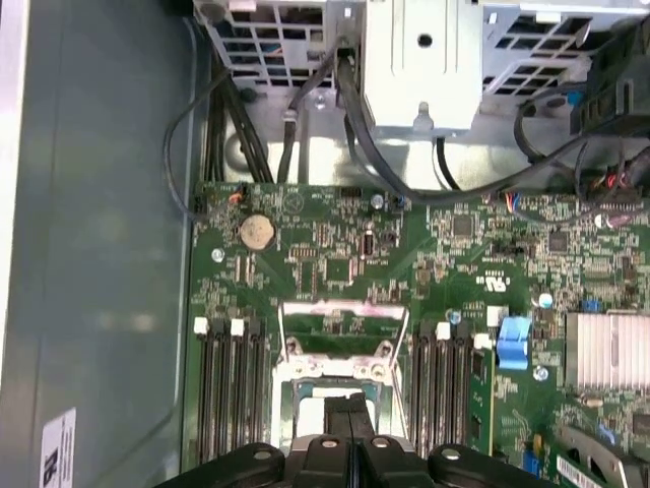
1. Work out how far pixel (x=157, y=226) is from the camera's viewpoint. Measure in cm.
20.0 cm
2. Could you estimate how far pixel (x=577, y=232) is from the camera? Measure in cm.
24.1 cm
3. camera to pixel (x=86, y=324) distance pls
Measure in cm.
14.3 cm
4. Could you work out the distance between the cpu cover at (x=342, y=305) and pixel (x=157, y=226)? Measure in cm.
11.1 cm
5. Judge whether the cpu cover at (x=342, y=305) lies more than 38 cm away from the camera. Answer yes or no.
No
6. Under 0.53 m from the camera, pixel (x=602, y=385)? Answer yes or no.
Yes
